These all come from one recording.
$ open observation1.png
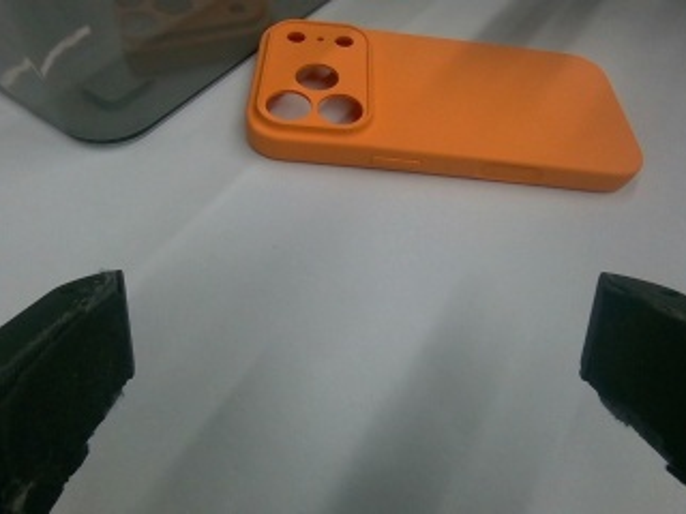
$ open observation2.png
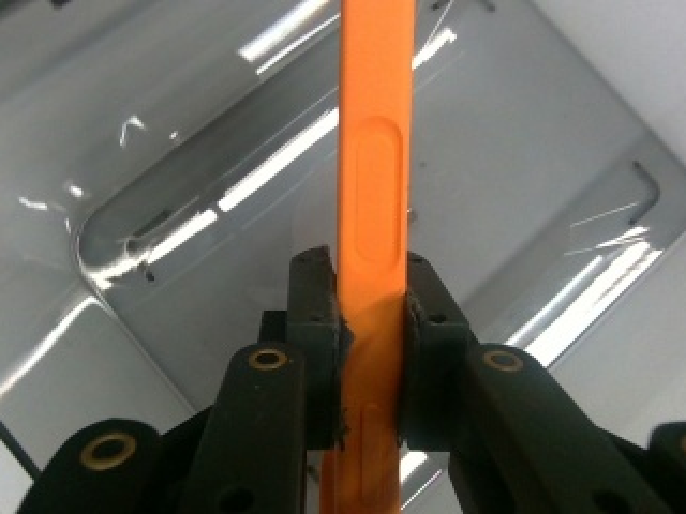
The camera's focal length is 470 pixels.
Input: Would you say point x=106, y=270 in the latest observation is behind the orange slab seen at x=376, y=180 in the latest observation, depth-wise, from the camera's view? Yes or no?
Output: yes
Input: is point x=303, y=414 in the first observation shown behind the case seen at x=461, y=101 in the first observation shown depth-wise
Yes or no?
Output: no
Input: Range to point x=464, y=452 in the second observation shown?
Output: 76 millimeters from the camera.
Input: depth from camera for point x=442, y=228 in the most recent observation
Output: Approximately 194 millimeters.
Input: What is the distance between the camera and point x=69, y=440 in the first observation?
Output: The camera is 65 millimeters from point x=69, y=440 in the first observation.
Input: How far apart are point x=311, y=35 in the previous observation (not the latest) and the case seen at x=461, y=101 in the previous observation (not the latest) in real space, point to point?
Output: I'd say 71 millimeters.
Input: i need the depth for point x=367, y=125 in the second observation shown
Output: 83 millimeters from the camera.
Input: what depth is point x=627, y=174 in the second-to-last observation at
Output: About 186 millimeters from the camera.
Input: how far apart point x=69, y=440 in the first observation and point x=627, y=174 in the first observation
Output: That's roughly 201 millimeters.
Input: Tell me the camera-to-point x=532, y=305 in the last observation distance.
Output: About 195 millimeters.
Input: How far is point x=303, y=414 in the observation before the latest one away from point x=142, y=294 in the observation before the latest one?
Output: ~62 millimeters
